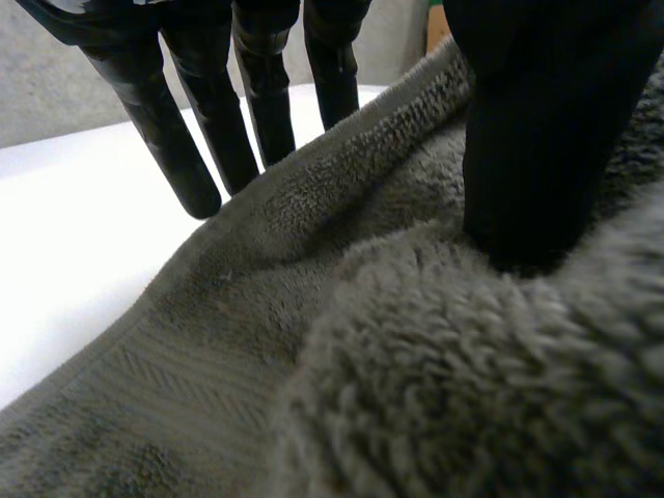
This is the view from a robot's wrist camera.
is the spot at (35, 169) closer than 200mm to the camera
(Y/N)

N

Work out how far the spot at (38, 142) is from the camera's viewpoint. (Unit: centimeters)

around 51.8cm

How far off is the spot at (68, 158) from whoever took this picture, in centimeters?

around 46.6cm

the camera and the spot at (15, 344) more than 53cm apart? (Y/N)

N

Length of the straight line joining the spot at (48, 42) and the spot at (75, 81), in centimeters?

around 5.0cm

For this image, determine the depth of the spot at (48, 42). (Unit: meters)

around 0.509m

